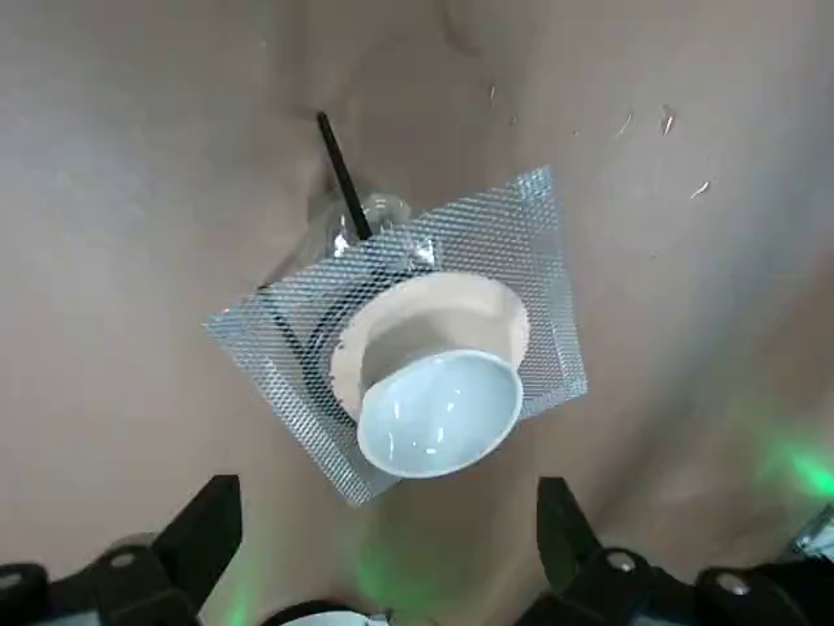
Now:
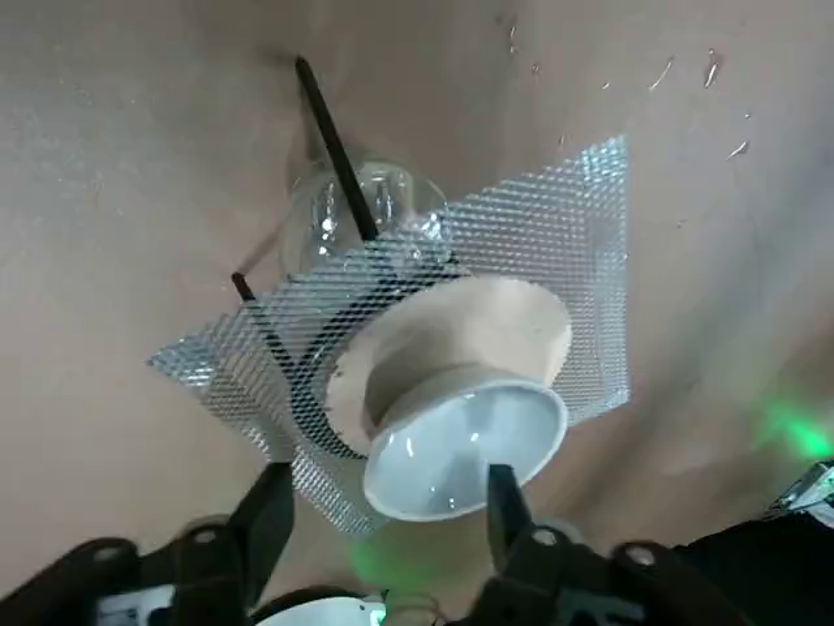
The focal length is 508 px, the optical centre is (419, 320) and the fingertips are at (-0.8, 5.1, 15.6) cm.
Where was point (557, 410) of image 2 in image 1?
[514, 382]
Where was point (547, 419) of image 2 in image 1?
[505, 388]
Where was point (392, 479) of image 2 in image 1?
[381, 435]
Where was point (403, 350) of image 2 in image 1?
[392, 330]
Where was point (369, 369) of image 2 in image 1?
[365, 345]
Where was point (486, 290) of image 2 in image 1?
[454, 282]
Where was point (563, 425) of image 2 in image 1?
[518, 394]
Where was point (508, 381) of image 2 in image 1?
[470, 351]
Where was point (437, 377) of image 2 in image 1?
[416, 350]
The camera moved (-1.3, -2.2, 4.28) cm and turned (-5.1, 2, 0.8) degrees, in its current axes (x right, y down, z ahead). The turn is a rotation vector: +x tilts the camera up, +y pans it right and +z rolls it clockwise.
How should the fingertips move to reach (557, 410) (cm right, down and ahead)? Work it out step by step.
Same point in image 1: (514, 382)
Lens distortion: small
Without the rotation = (514, 382) rotated by (5.1, -2, -0.8) degrees = (496, 335)
Shift in y = 335 - 410 = -75 px
Pixels from centre = 335 - 320 = 15 px
Depth = (focal length × move down - pixels from centre × move ahead) / shift = (508 × (-2.2) - 15 × 4.28) / (-75) = (-1117.6 - 64.2) / (-75) = -1181.8 / (-75) = 15.8 cm
Right of the camera = (x - centre x) × depth / focal length = (557 - 419) × 15.8 / 508 = 4.3 cm
Down from the camera = (y - centre y) × depth / focal length = (410 - 320) × 15.8 / 508 = 2.8 cm
From the fingertips = (right, down, depth) - fingertips = (4.3, 2.8, 15.8) - (-0.8, 5.1, 15.6) = (5.1, -2.3, 0.2) cm
Between the fingers? no
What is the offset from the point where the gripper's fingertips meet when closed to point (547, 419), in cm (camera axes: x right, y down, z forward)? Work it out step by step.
Same point in image 1: (505, 388)
Lens distortion: small
Without the rotation = (505, 388) rotated by (5.1, -2, -0.8) degrees = (487, 341)
Shift in y = 341 - 419 = -78 px
Pixels from centre = 341 - 320 = 21 px
Depth = (focal length × move down - pixels from centre × move ahead) / shift = (508 × (-2.2) - 21 × 4.28) / (-78) = (-1117.6 - 89.88) / (-78) = -1207.48 / (-78) = 15.5 cm
Right of the camera = (x - centre x) × depth / focal length = (547 - 419) × 15.5 / 508 = 3.9 cm
Down from the camera = (y - centre y) × depth / focal length = (419 - 320) × 15.5 / 508 = 3.0 cm
From the fingertips = (right, down, depth) - fingertips = (3.9, 3.0, 15.5) - (-0.8, 5.1, 15.6) = (4.7, -2.1, -0.1) cm
Between the fingers? no
